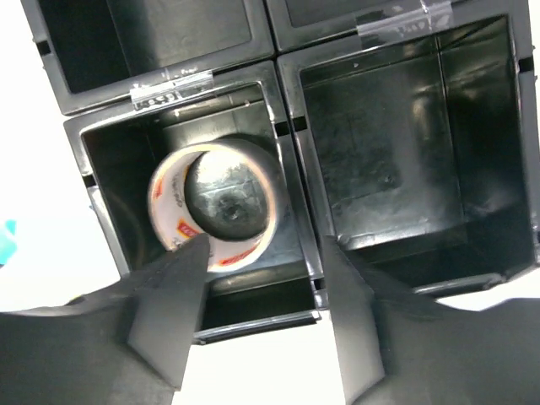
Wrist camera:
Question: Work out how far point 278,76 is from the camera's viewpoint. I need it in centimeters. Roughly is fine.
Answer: 17 centimeters

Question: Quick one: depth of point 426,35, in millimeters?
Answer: 157 millimeters

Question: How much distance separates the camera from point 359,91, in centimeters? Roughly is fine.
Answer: 24 centimeters

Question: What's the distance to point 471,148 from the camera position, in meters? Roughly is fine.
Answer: 0.22 meters

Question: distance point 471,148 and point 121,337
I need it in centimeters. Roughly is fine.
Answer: 23 centimeters

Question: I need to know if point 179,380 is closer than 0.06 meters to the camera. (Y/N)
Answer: N

